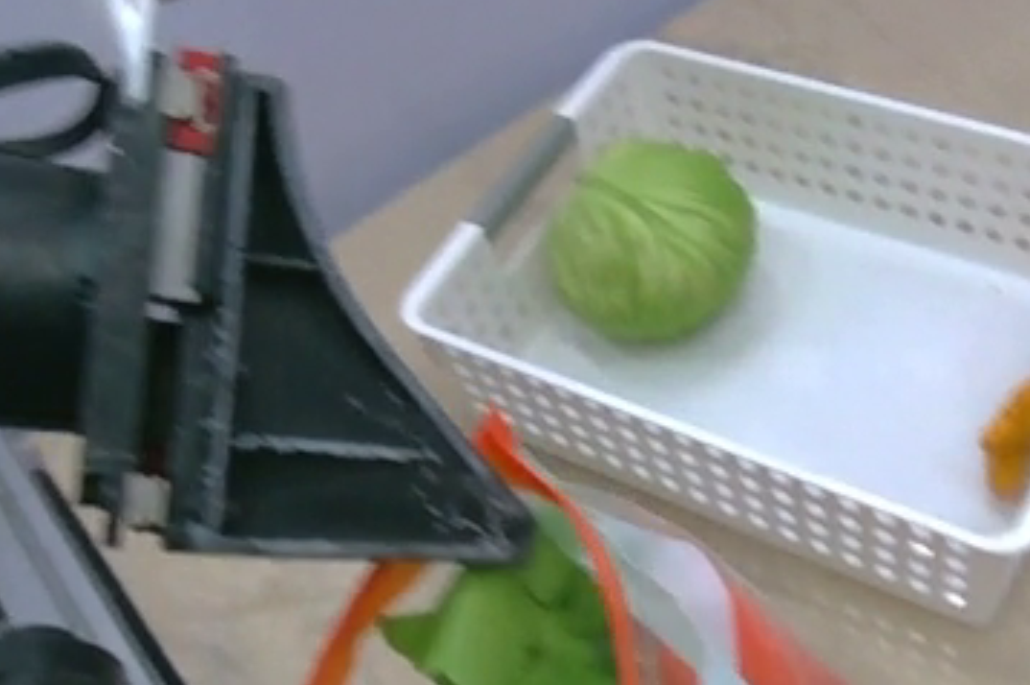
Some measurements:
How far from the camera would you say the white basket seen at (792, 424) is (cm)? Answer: 59.3 cm
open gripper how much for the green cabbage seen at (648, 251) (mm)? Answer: 98 mm
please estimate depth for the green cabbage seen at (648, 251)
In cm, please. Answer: 56.7 cm
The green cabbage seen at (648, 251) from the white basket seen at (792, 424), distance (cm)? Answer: 10.6 cm
